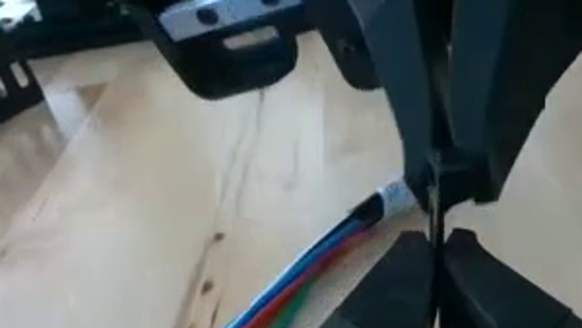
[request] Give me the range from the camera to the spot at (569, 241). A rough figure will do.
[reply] 20 cm
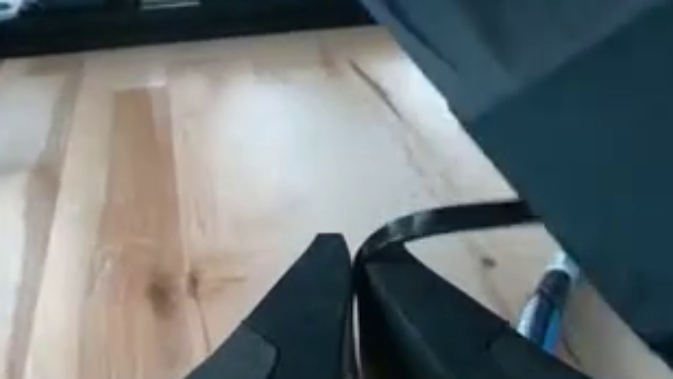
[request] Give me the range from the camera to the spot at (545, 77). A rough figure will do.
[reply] 9 cm
